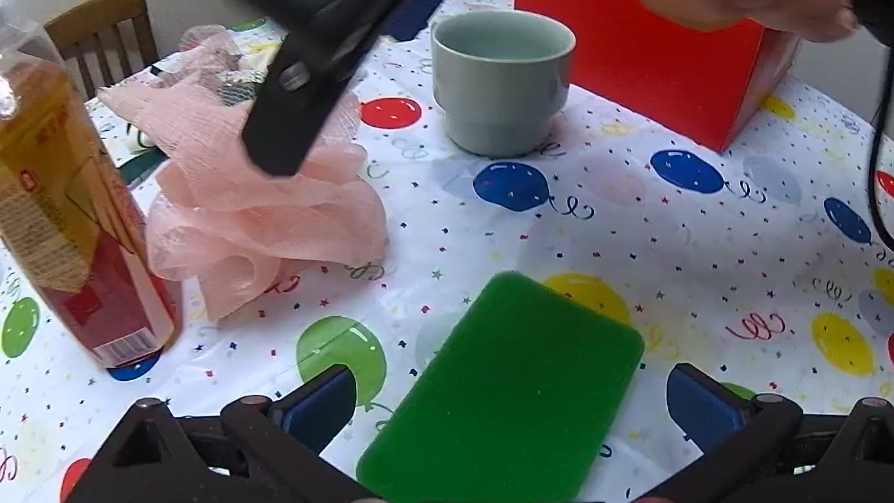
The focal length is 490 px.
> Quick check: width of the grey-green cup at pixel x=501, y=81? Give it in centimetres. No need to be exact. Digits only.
8
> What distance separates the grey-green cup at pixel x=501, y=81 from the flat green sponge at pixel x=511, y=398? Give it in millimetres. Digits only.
171
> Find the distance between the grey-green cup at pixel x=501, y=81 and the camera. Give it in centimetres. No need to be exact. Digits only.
25
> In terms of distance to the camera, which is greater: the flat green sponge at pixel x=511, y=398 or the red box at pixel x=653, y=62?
red box
